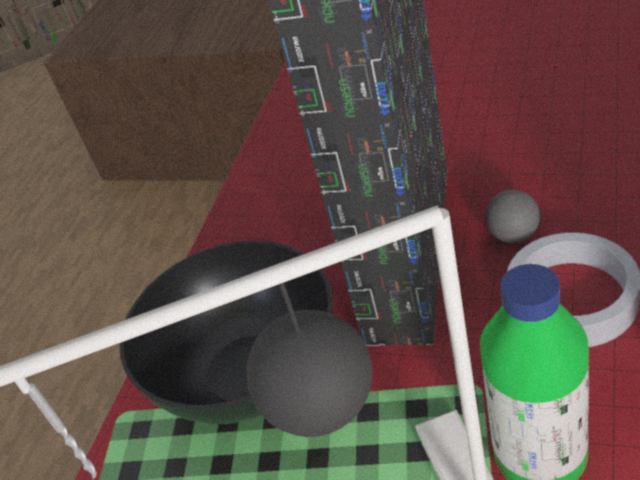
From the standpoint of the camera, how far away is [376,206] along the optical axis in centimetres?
53.2

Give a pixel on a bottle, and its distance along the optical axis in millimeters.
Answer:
(536,379), 444 millimeters

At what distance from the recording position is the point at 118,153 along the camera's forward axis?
2.017 metres

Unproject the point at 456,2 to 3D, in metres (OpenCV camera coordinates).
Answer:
(0.163, -0.284, 0.989)

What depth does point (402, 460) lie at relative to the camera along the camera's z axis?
556 mm

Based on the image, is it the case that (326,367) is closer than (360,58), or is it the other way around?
(326,367)

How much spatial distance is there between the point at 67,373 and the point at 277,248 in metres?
1.131

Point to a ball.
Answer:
(512, 216)

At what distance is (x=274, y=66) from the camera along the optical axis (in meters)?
1.717

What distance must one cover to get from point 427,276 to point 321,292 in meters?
0.080

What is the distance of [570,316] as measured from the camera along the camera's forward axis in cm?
45.3

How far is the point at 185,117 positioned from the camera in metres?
1.879

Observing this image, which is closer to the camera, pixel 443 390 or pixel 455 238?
pixel 443 390

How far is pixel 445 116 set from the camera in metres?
0.828

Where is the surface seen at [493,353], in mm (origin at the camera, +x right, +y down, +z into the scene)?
(96, 63, 457)

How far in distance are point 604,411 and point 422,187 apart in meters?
0.196

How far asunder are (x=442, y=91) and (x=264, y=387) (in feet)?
1.875

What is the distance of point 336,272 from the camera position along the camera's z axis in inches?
27.55

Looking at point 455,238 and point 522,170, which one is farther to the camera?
point 522,170
